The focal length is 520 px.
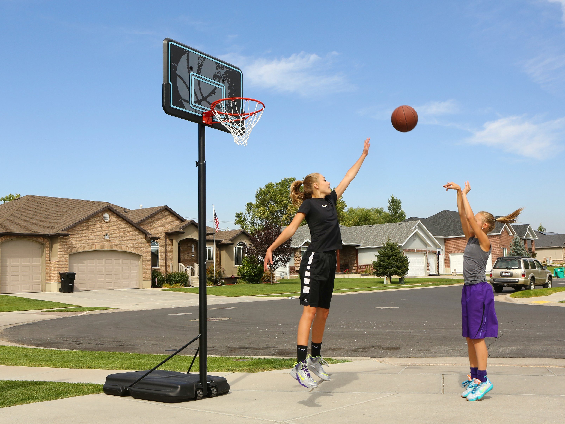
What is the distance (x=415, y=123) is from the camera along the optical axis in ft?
25.8

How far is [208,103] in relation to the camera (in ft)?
20.9

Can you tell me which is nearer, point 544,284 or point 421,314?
point 421,314

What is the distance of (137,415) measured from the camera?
466cm

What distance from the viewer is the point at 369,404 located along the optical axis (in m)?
4.85

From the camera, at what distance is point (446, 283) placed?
41161mm

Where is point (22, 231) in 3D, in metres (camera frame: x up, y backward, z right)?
(-1.17, -30.97, -15.54)

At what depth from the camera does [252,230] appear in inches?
3040

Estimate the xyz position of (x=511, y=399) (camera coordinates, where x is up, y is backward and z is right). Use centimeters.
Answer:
(-177, -494, 217)

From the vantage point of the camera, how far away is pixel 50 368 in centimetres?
791

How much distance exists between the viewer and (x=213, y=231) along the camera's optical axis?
46.4 m

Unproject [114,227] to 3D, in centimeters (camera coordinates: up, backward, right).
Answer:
(-107, -3483, -1127)

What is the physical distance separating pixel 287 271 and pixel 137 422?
163 ft

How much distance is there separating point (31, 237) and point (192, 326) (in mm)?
21068

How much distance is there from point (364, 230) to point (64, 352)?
169 feet

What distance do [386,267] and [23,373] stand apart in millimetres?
34799

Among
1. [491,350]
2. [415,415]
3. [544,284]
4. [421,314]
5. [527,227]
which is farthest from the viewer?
[527,227]

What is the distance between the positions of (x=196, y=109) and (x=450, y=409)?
419cm

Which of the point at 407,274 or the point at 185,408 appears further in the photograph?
the point at 407,274

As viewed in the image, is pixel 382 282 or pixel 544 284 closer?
pixel 544 284

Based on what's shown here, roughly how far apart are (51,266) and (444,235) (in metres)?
44.0

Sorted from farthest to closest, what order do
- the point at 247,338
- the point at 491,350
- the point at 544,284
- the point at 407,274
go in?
the point at 407,274, the point at 544,284, the point at 247,338, the point at 491,350

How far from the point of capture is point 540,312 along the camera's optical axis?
15.8 metres
